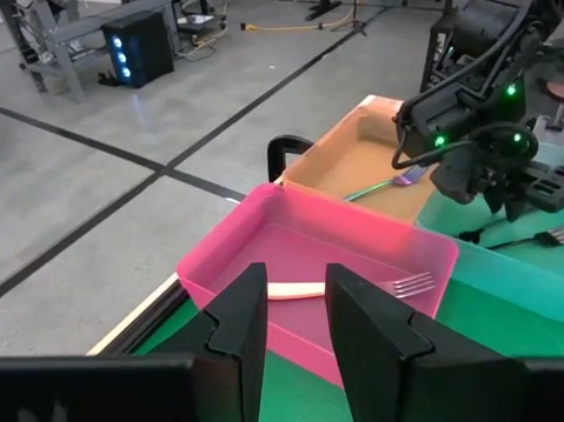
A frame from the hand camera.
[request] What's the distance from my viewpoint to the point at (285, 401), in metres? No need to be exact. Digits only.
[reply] 0.4
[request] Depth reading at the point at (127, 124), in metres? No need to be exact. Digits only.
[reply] 2.7
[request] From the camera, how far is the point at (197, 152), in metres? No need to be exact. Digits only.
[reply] 2.3
